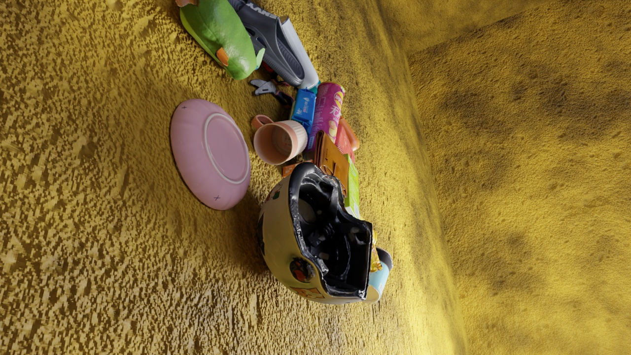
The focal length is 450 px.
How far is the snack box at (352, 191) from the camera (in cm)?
109.7
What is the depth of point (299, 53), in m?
1.133
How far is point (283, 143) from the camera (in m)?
0.894
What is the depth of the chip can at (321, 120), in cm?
111.2
